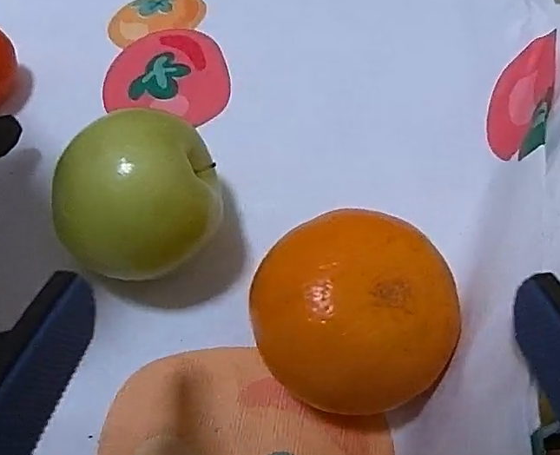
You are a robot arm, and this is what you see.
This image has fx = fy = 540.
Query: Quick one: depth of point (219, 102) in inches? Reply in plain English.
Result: 8.6 inches, roughly.
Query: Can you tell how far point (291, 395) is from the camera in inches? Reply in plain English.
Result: 6.4 inches from the camera.
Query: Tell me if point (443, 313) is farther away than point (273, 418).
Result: no
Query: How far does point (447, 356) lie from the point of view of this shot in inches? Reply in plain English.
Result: Approximately 5.3 inches.
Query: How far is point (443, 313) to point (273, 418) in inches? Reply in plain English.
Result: Roughly 2.5 inches.
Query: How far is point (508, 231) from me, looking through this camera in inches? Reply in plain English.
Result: I'd say 5.9 inches.
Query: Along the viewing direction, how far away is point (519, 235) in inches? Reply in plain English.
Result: Roughly 5.6 inches from the viewpoint.
